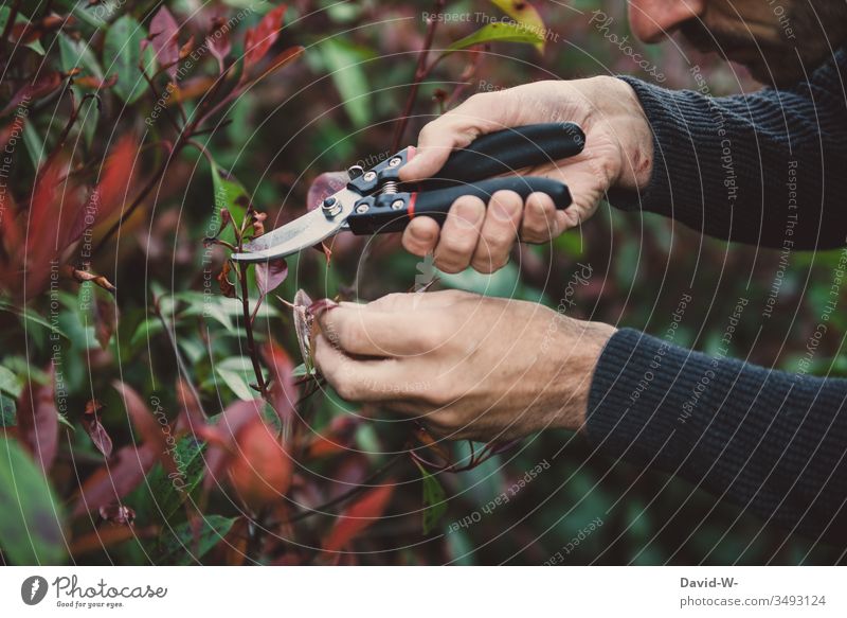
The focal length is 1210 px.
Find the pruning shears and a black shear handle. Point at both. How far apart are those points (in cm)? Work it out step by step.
Pruning shears: pixel (429, 195), depth ≈ 64.2 cm
Black shear handle: pixel (443, 201), depth ≈ 63.9 cm
Gap in the image plane ≈ 0.8 cm
Depth gap = 64.2 - 63.9 = 0.3 cm
Total distance = √(gap in the image plane² + depth gap²) = √(0.8² + 0.3²) = 0.9 cm
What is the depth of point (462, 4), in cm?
84.3
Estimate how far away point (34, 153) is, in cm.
64.3
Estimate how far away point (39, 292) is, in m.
0.621
